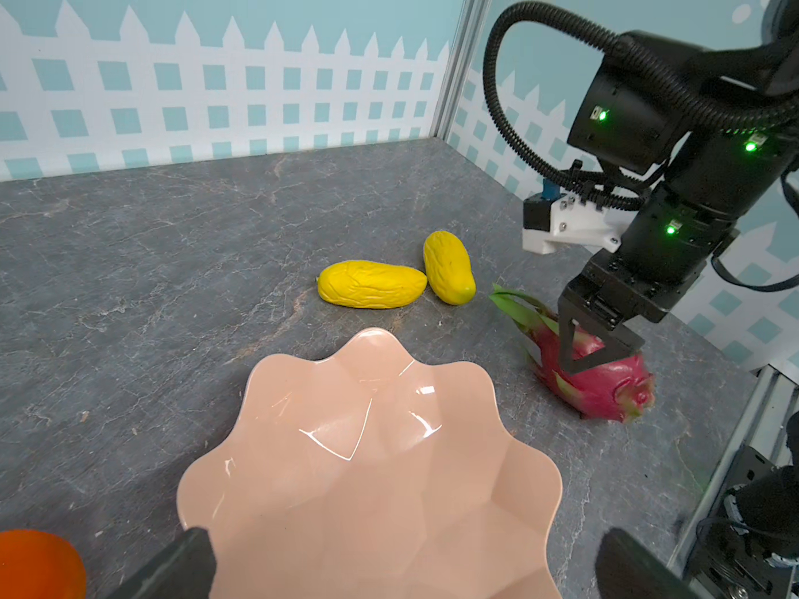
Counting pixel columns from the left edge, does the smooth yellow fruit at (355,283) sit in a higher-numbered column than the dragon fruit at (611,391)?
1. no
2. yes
1.
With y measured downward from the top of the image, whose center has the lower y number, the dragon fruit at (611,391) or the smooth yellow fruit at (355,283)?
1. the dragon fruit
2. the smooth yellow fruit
2.
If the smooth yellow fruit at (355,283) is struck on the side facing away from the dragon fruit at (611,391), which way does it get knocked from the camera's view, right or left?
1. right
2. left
1.
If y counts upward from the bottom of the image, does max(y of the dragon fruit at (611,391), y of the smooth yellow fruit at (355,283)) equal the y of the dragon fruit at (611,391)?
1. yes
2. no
2.
